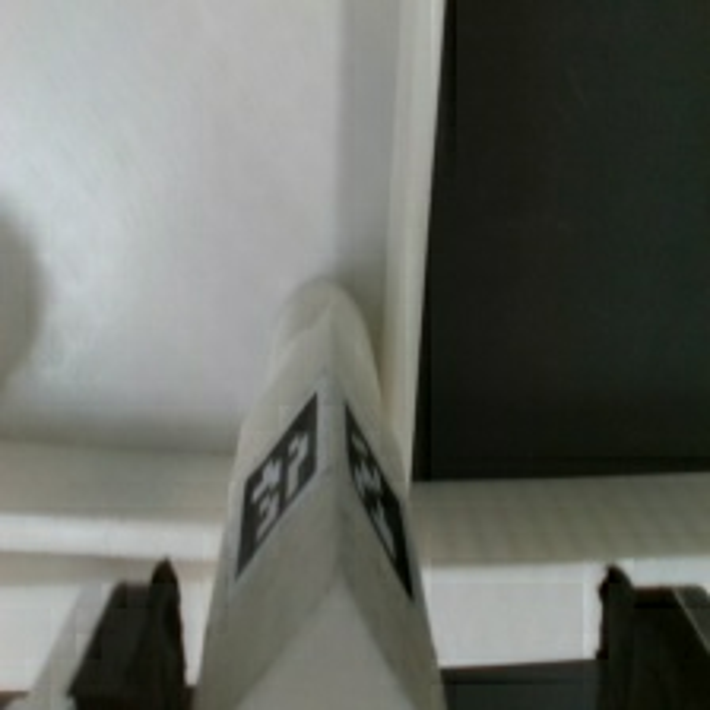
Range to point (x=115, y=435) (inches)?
6.4
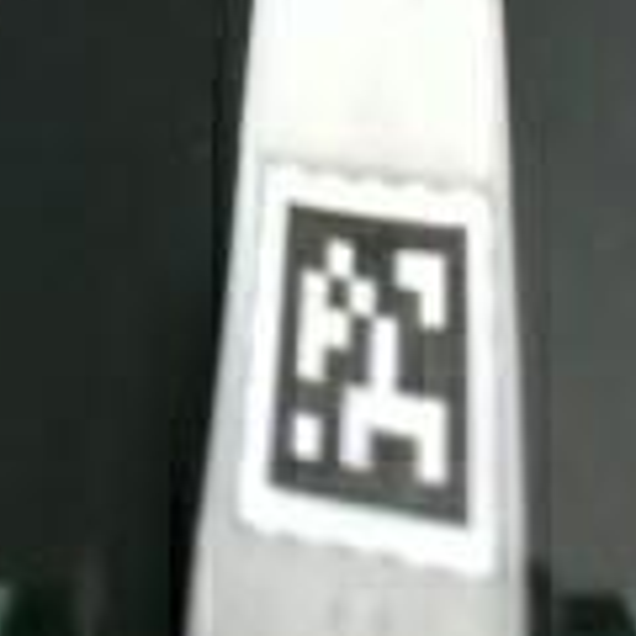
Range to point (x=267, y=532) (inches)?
3.2
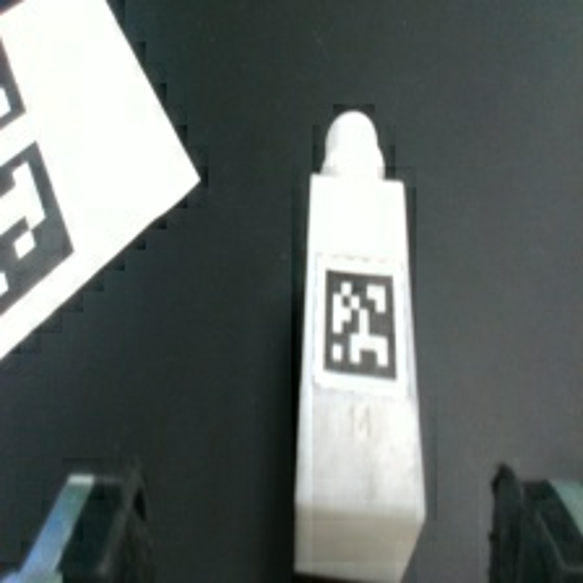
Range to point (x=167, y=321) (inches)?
6.0
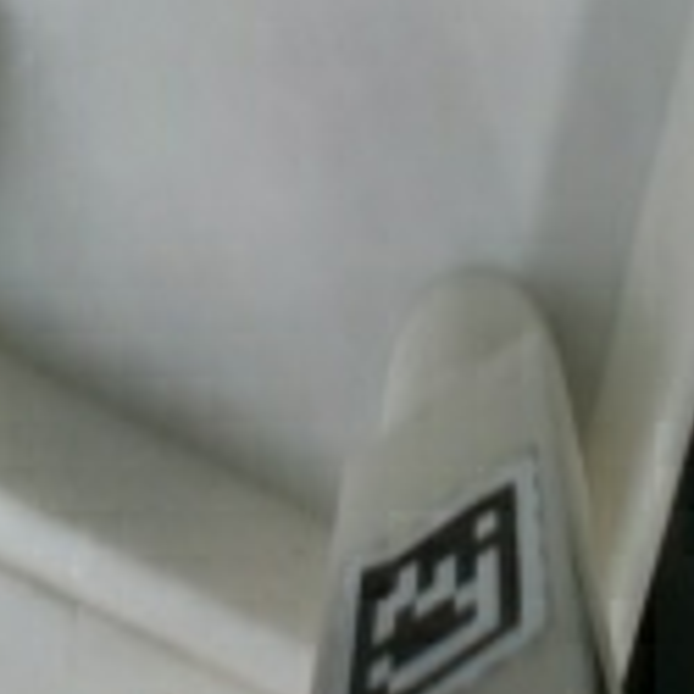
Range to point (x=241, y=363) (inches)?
6.2
